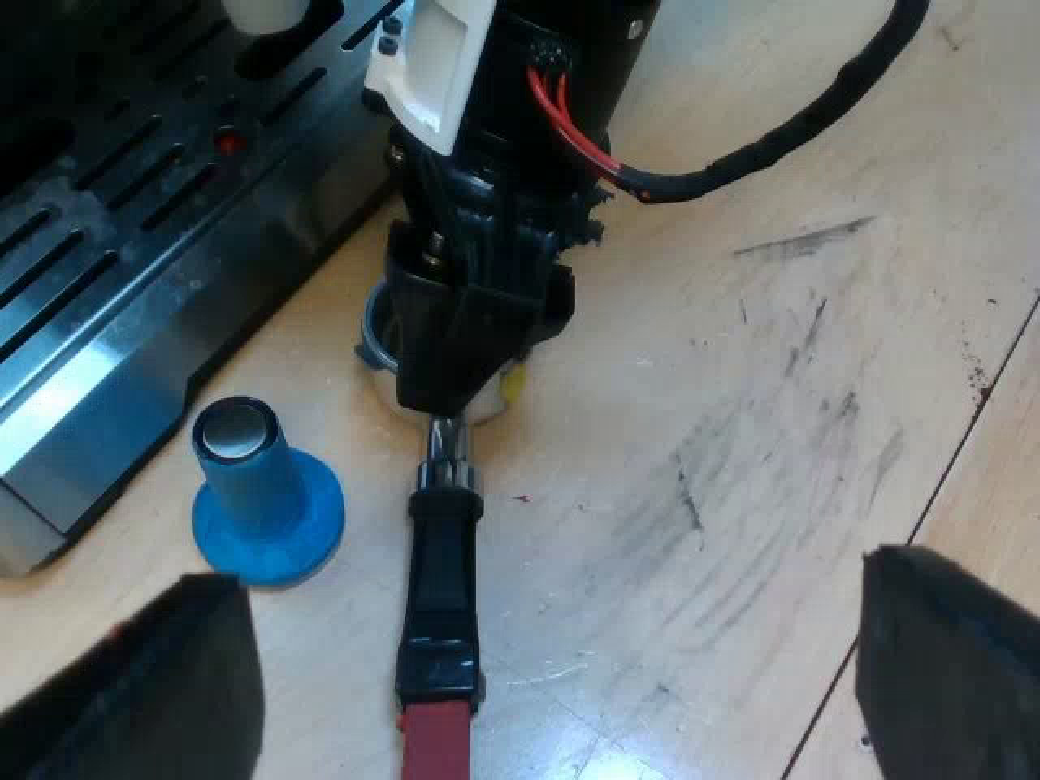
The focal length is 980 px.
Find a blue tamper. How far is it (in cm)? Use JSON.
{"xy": [262, 488], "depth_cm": 29.8}
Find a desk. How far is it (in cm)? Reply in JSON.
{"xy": [780, 325], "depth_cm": 40.4}
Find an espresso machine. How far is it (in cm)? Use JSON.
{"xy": [129, 242], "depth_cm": 33.4}
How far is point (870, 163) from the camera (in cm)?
45.1
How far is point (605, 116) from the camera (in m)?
0.270
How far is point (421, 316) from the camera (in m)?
0.272
